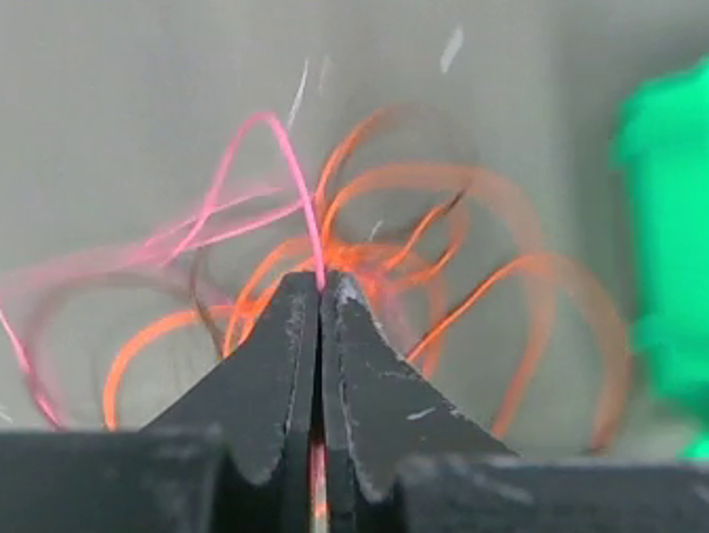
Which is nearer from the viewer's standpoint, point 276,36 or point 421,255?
point 276,36

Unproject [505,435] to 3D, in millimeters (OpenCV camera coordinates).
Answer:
(69, 76, 389)

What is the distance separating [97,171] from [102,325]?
2.47 inches

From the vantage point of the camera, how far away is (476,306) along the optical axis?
381 mm

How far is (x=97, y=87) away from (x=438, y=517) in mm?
325

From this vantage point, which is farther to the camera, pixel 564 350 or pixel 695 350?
pixel 564 350

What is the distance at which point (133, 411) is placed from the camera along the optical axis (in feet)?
1.113

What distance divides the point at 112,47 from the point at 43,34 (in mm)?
28

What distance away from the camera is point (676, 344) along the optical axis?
380 millimetres

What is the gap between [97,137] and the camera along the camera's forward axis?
329 millimetres

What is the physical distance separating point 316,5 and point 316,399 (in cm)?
29.2

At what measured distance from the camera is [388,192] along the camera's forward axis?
1.203ft

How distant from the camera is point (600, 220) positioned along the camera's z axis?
1.307 ft

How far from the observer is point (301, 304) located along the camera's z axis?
125 mm

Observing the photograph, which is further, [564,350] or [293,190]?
[564,350]

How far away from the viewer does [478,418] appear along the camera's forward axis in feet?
1.260

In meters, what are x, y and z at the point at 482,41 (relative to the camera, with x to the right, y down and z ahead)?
(0.059, -0.105, 0.377)
